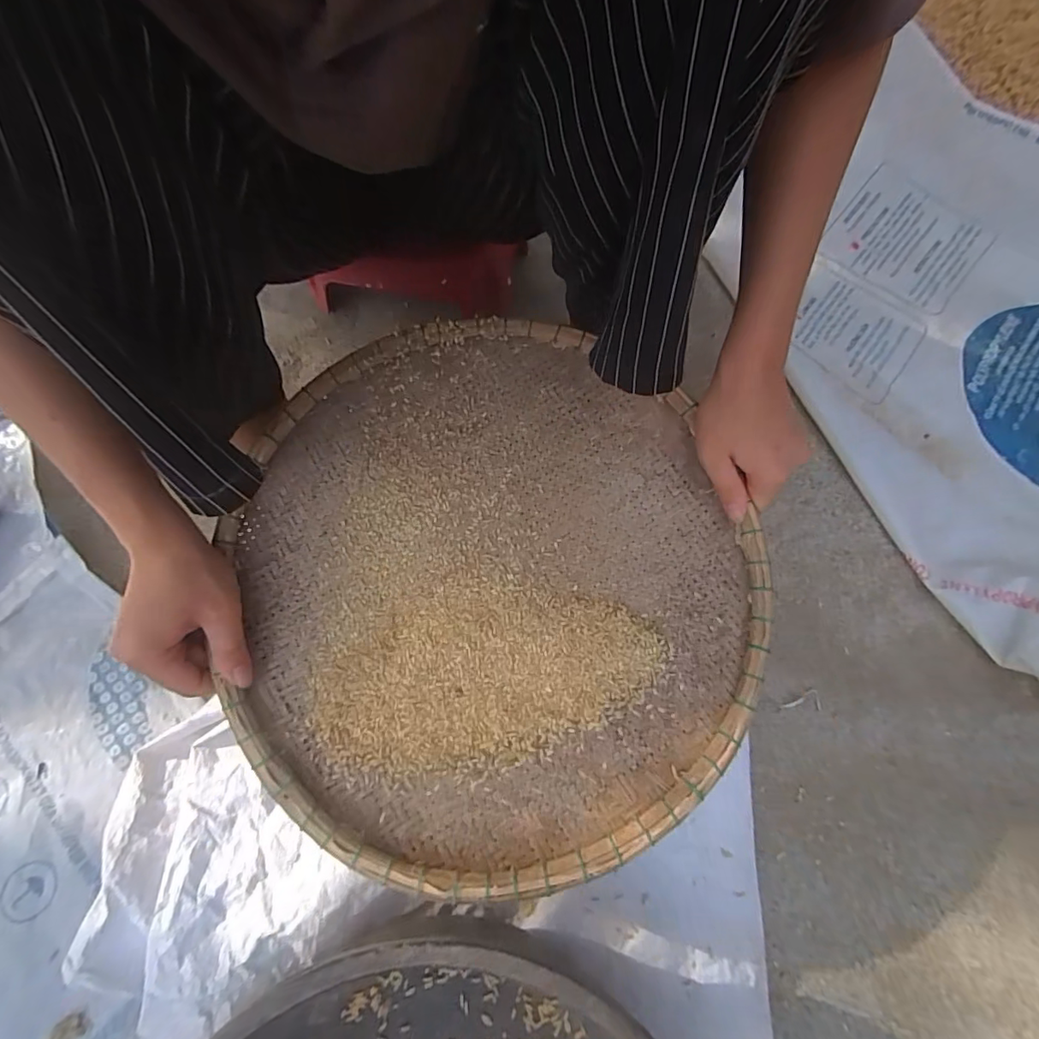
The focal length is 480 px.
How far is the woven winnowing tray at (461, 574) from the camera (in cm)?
34.9
